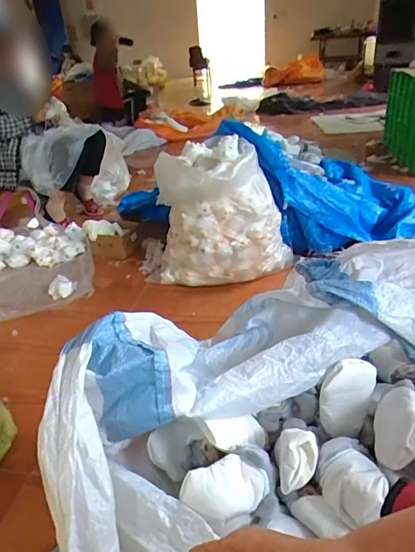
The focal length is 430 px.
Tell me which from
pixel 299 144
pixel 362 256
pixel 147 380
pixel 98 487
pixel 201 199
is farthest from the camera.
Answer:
pixel 299 144

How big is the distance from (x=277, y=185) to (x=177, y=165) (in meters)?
0.386

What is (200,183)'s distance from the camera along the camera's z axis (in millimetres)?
1273

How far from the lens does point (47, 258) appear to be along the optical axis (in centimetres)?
167.8

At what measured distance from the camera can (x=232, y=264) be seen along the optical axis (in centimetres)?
141.5

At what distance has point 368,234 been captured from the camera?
1555 mm

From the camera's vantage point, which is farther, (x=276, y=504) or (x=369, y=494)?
(x=276, y=504)

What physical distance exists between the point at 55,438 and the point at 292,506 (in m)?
0.409

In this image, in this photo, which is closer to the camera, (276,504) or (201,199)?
(276,504)

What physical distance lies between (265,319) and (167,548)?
1.591ft

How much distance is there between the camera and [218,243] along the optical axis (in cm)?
135.9

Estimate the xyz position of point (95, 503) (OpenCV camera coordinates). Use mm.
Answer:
(-149, 303, 567)

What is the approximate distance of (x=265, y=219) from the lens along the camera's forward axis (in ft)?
4.497

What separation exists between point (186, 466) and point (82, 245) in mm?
1198

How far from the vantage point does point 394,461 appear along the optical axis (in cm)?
68.4

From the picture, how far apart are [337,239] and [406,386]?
82.3 cm

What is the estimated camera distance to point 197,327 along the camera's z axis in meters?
1.358

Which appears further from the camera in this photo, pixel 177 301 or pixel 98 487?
pixel 177 301

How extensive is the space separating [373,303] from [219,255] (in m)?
0.644

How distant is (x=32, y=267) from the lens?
1.683 meters

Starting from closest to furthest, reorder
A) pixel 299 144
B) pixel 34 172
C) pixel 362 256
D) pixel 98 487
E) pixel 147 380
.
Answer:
pixel 98 487, pixel 147 380, pixel 362 256, pixel 34 172, pixel 299 144

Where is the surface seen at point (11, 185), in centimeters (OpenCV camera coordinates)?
(-85.6, -39.8, 187.0)

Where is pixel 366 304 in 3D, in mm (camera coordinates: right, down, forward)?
(308, 55, 825)
